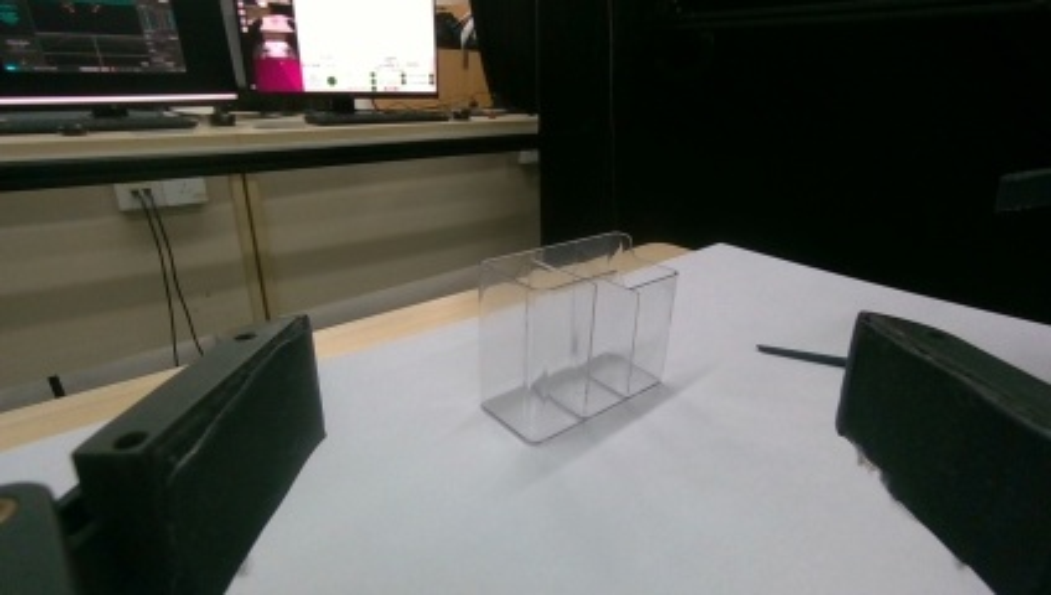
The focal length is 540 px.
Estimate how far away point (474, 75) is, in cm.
201.0
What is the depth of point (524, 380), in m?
0.32
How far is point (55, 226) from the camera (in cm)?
109.0
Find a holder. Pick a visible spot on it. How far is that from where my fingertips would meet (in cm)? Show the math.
Where the fingertips would meet: pixel (571, 333), depth ≈ 11.4 cm
Holder: pixel (576, 335), depth ≈ 31.7 cm
Forward = object depth - fingertip depth = 31.7 - 11.4 = 20.3 cm
Right of the fingertips ≈ 2.0 cm
Down from the fingertips ≈ 1.5 cm
Straight-line distance = √(forward² + right² + down²) = √(20.3² + 2.0² + 1.5²) = 20.5 cm
